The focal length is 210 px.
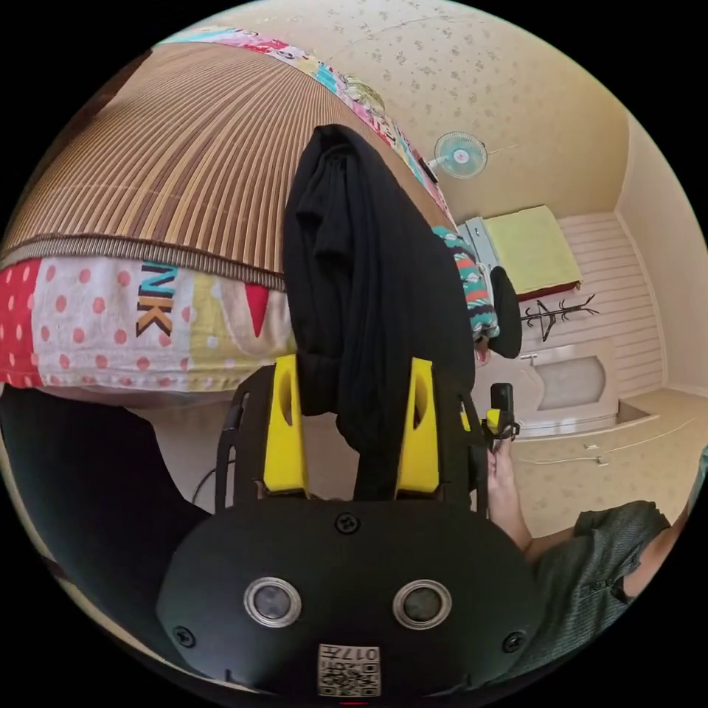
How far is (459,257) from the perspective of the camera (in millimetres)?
560

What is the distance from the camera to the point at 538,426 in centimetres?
184.3

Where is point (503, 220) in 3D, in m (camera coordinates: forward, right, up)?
(1.711, 1.680, 1.650)

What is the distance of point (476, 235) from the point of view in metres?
1.842

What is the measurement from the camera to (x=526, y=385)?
1965 mm

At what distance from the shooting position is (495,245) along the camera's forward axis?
71.39 inches

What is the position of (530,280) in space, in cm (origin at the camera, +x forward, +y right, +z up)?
(165.0, 183.1, 87.2)

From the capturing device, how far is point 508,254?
1.748 metres

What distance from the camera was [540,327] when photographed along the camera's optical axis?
180.7 centimetres

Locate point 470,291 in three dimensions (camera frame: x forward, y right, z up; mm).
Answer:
(556, 342, 216)

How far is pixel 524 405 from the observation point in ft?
6.488

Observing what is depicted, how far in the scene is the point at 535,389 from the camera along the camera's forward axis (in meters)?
1.895
